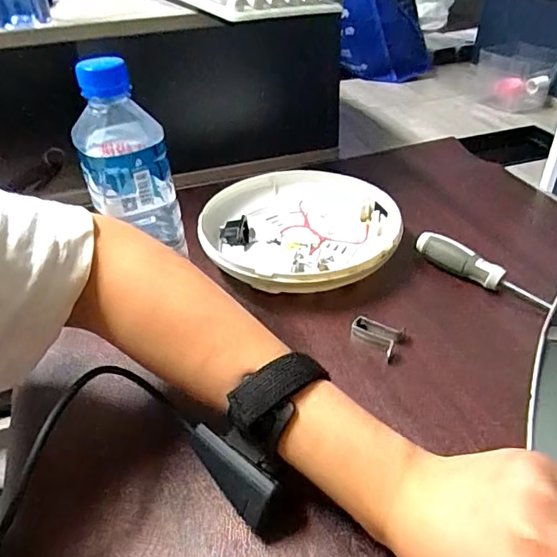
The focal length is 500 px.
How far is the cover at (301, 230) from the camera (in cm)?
52.0
